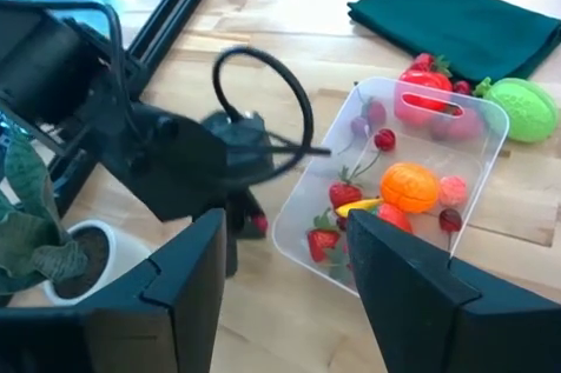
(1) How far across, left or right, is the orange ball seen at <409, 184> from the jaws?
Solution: That's 12.3 centimeters right.
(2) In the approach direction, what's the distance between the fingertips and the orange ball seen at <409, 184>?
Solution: Approximately 22.2 centimeters.
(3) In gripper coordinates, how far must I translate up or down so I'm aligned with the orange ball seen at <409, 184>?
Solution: You'd move 8.6 centimeters down.
